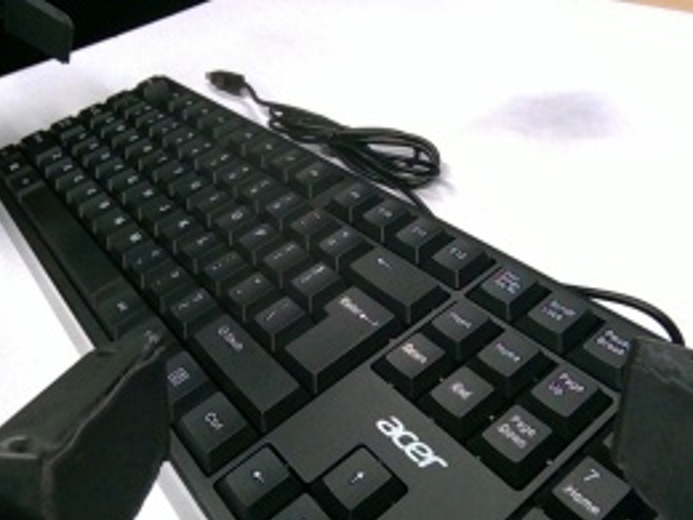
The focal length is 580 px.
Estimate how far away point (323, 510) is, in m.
0.15
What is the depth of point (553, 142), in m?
0.28
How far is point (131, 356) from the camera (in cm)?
8.4
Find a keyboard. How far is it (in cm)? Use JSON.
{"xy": [393, 366], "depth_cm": 17.1}
